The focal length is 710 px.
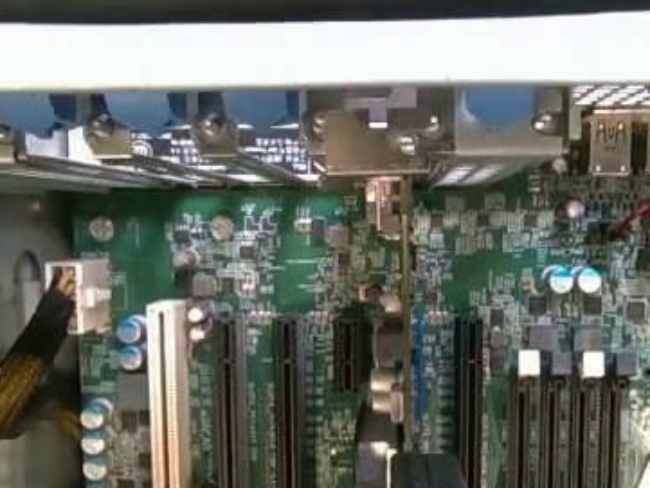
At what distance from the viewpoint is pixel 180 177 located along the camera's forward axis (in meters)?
0.214

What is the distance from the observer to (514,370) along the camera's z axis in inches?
9.31

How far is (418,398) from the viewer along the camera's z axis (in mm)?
241

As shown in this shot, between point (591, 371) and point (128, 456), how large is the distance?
161mm

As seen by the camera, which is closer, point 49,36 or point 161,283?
point 49,36

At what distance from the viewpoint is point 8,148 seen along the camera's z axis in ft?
0.455

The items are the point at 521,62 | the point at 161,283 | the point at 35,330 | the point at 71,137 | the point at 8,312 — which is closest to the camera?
the point at 521,62

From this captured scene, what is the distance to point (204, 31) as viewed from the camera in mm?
91

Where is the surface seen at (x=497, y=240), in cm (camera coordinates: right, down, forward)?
(5.9, -0.1, 23.8)

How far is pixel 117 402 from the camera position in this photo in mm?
250

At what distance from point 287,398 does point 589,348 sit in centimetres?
10.3

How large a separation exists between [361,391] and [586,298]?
3.27 inches

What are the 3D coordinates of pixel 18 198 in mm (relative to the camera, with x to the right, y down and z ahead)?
(-97, -14, 231)

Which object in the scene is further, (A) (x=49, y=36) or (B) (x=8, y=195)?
(B) (x=8, y=195)

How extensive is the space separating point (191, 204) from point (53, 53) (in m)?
0.157

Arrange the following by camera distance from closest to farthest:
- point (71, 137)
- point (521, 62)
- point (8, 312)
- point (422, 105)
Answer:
point (521, 62), point (422, 105), point (71, 137), point (8, 312)

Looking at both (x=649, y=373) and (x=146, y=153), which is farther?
(x=649, y=373)

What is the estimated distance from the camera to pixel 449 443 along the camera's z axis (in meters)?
0.240

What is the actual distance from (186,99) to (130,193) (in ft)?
0.421

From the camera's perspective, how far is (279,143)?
14.3 centimetres

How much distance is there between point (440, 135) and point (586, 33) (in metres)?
0.046

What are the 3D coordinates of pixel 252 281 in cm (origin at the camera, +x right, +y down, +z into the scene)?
(-2.5, 1.3, 24.6)

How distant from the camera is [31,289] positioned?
0.239 meters
